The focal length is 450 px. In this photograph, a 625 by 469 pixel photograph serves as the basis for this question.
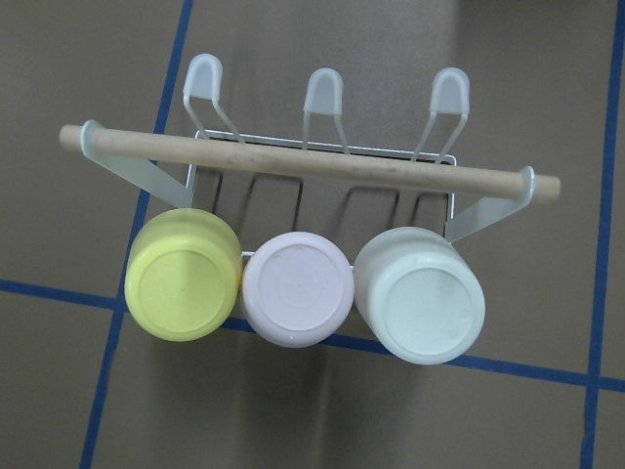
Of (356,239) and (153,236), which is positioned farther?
(356,239)

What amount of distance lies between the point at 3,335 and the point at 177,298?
10.40 inches

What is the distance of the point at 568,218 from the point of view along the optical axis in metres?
0.385

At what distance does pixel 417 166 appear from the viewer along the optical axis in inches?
8.62

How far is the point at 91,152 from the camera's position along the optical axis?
0.761 ft

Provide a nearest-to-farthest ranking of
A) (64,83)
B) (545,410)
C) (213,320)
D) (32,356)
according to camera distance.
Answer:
1. (213,320)
2. (545,410)
3. (32,356)
4. (64,83)

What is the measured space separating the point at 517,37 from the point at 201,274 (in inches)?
14.21

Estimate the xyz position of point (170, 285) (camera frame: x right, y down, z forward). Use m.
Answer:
(-0.073, 0.027, 0.230)

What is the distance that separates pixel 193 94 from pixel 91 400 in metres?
0.282

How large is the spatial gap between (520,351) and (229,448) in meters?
0.252

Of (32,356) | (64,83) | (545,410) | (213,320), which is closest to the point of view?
(213,320)

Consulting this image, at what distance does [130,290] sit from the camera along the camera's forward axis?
0.229 m

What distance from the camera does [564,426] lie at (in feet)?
1.184

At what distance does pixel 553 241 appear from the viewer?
38.2 centimetres

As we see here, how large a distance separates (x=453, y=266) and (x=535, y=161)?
227 millimetres

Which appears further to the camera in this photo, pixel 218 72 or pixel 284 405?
pixel 284 405

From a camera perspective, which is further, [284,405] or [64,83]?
[64,83]

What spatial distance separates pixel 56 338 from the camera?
1.281 feet

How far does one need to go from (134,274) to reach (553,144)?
35.7cm

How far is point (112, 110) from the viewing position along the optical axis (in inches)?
16.48

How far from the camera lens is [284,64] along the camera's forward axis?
41.7 cm

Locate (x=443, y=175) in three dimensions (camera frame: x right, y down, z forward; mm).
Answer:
(63, -28, 218)

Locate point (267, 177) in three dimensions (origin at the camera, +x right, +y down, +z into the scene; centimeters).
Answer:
(-4.1, -4.9, 40.0)
